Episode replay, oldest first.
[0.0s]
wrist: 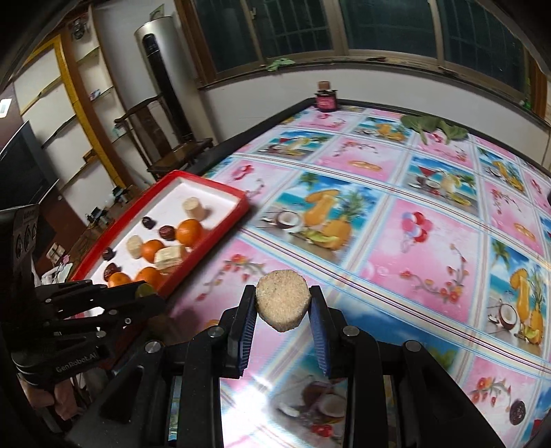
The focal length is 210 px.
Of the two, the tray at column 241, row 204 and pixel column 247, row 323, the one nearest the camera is pixel column 247, row 323.
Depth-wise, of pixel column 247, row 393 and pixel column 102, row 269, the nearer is pixel column 247, row 393.
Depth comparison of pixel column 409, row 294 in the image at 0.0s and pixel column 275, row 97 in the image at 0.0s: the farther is pixel column 275, row 97 in the image at 0.0s.
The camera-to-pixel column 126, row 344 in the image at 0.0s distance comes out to 16.9 cm.
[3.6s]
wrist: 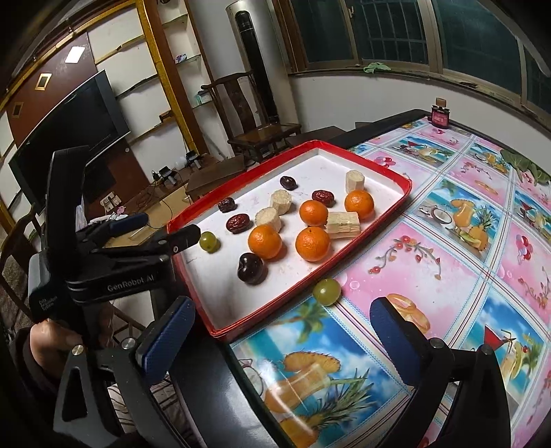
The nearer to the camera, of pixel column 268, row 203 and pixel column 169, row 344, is pixel column 169, row 344.
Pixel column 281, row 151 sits 156.5 cm from the camera.
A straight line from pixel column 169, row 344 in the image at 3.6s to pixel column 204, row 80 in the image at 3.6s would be 210.1 cm long.
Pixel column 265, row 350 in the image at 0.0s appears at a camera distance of 16.4 cm.
